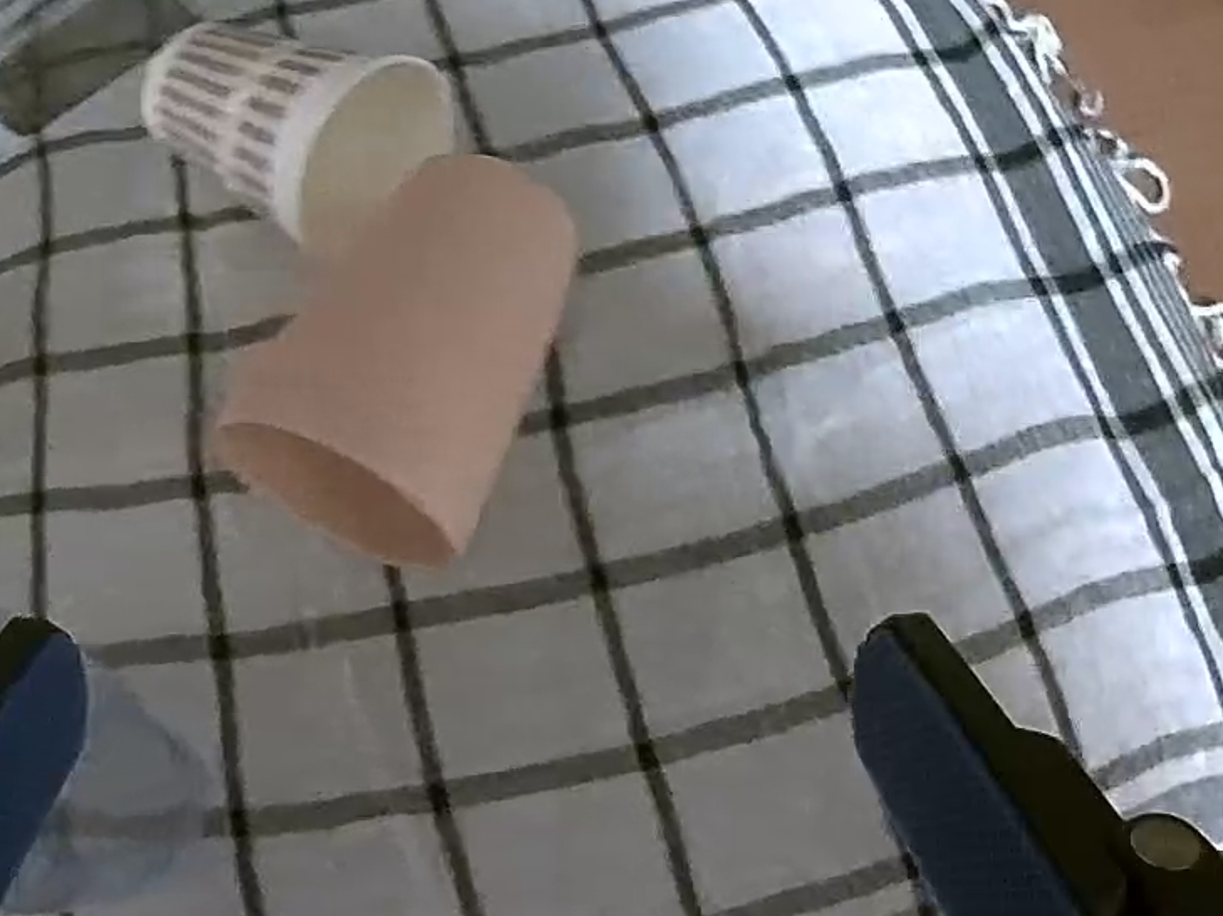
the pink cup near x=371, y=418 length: 11.8 cm
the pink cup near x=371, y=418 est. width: 6.5 cm
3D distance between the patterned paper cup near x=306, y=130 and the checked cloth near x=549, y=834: 21.2 cm
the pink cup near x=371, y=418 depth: 24.8 cm
